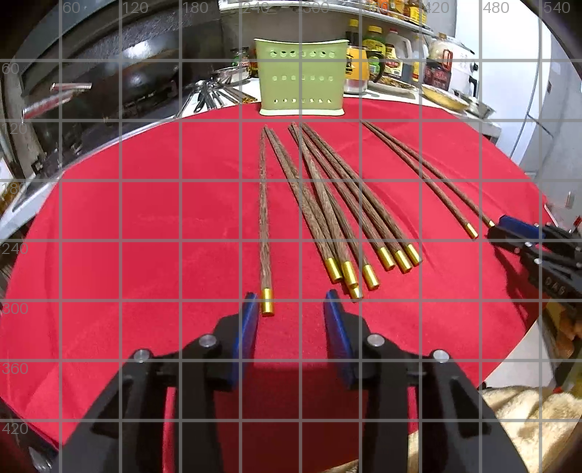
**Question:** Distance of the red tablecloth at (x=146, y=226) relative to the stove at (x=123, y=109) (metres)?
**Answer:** about 0.526 m

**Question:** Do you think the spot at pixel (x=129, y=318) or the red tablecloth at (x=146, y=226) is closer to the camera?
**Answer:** the spot at pixel (x=129, y=318)

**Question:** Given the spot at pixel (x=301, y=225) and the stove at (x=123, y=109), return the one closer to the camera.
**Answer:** the spot at pixel (x=301, y=225)

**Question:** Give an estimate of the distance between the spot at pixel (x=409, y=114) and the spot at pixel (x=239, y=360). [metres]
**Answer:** about 0.498 m

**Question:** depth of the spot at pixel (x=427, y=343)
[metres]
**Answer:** about 0.111 m

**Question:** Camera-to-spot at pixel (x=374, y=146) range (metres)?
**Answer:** about 0.254 m

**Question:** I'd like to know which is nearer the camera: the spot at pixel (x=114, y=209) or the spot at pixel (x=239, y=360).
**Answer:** the spot at pixel (x=239, y=360)

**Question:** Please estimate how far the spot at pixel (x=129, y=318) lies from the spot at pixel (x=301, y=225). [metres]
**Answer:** about 0.148 m

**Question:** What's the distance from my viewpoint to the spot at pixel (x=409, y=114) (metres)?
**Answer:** about 0.358 m

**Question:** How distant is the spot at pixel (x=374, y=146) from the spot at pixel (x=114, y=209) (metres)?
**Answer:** about 0.324 m

